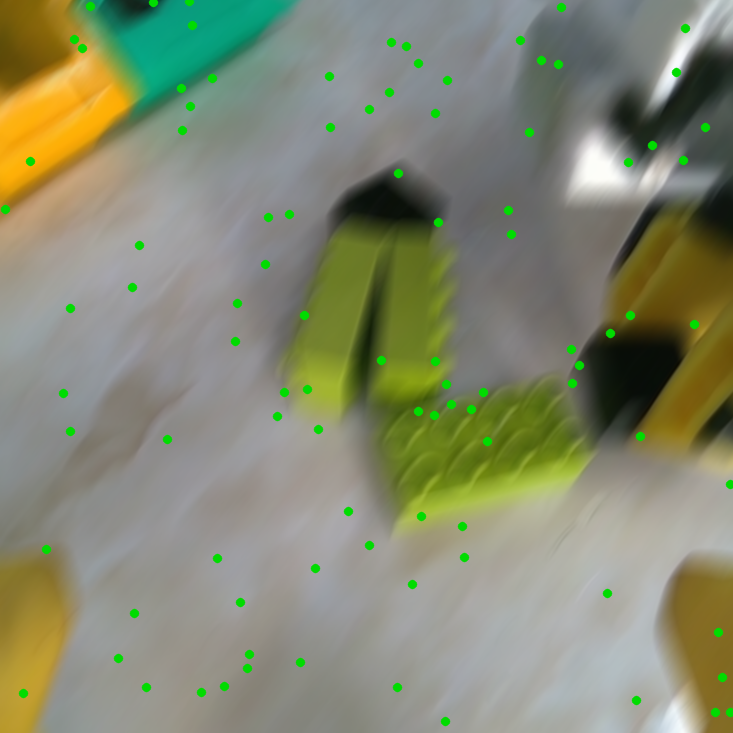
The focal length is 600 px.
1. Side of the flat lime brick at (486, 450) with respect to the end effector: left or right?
That's right.
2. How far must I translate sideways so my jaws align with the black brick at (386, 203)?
Estimate: 0.3 in to the right.
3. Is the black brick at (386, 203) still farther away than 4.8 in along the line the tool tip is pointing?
Yes.
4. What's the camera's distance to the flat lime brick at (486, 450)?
It's 7.6 in away.
